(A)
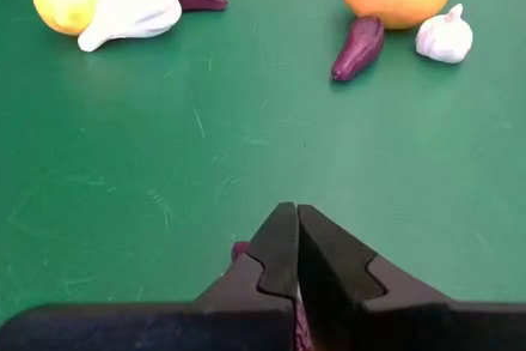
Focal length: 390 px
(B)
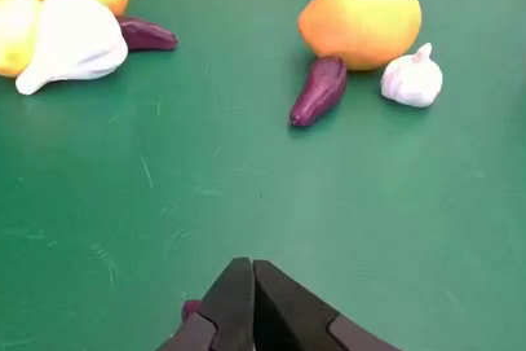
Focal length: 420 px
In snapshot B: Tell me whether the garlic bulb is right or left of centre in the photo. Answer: right
